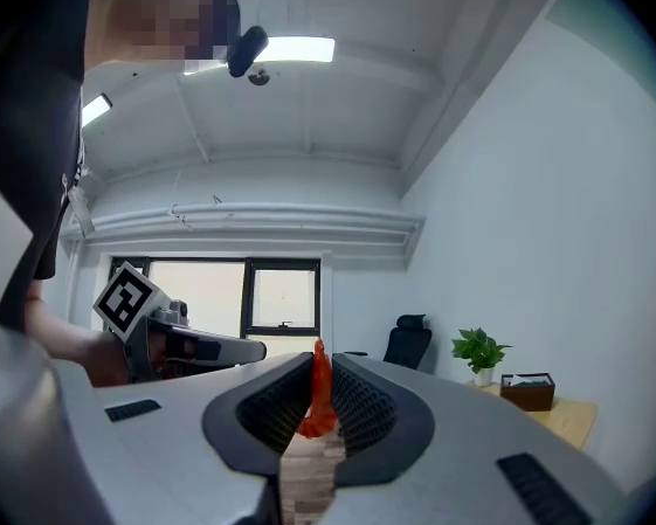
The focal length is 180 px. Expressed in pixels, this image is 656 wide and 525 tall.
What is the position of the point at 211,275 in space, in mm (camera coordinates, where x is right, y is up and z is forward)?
(-1579, -163, 2112)

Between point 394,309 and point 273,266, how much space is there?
5.256 feet

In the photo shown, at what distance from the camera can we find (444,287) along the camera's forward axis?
1420mm

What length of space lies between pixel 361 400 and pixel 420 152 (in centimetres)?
262.6

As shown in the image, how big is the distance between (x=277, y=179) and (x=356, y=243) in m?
1.302

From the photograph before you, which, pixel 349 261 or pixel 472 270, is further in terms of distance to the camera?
pixel 349 261

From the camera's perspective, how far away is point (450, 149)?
1248mm

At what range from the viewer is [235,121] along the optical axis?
175.8 cm

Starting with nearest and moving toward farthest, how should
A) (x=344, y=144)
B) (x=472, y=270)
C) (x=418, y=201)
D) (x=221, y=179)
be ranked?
1. (x=472, y=270)
2. (x=418, y=201)
3. (x=221, y=179)
4. (x=344, y=144)

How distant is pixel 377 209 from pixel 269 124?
5.863ft

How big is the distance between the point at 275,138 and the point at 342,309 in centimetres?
241.5

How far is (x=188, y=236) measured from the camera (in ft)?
5.949

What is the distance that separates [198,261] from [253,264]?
83.4cm

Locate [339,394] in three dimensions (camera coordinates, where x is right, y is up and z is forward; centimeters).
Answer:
(0.7, -7.4, 8.3)

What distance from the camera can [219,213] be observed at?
152.1cm

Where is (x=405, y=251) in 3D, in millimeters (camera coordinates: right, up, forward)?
(991, 141, 2158)

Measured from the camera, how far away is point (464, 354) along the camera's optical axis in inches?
24.63

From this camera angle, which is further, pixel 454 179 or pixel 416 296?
pixel 416 296

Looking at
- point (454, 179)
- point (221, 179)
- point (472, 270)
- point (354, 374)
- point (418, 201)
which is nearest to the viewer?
point (354, 374)

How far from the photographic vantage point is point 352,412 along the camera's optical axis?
0.072m

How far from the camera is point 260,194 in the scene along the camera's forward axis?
79.61 inches

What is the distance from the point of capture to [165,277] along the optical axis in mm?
2009
